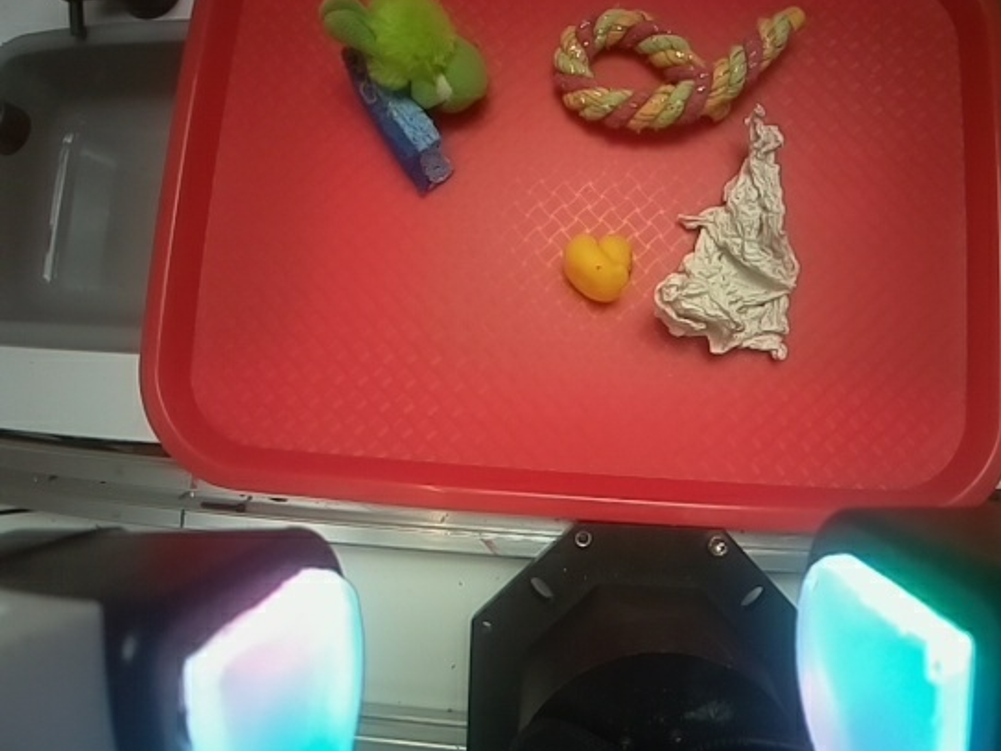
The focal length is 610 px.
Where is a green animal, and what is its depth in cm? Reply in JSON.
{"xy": [408, 41], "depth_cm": 25.7}
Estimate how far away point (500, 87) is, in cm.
30.3
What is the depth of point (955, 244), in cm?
28.9
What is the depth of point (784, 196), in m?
0.293
